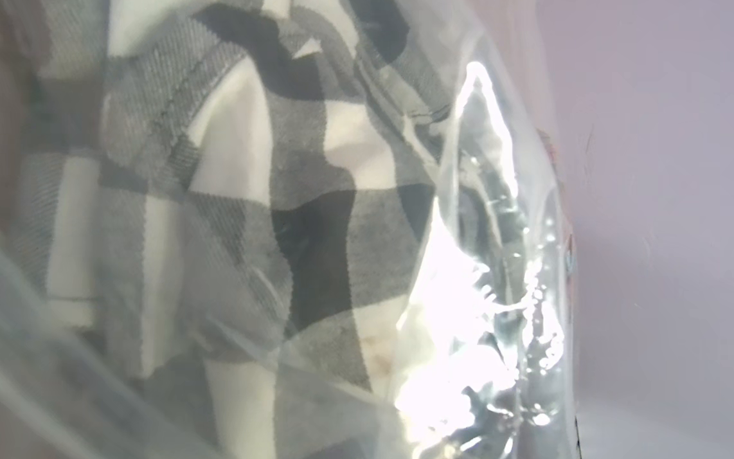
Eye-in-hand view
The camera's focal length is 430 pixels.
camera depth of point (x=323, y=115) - 5.4 in
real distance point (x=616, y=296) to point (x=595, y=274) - 1.3 in
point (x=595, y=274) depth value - 25.6 in
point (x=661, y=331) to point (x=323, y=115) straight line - 24.6 in
